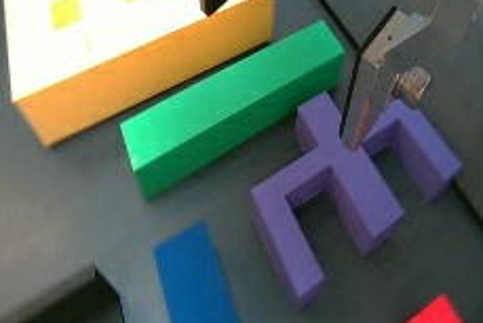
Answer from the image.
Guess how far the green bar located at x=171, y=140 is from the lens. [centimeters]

25.6 cm

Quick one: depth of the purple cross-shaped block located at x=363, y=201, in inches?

9.7 in

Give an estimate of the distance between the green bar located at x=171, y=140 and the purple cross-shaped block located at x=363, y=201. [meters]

0.150 m

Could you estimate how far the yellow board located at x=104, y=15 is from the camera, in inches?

11.5 in

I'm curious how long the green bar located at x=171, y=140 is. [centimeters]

19.7 cm

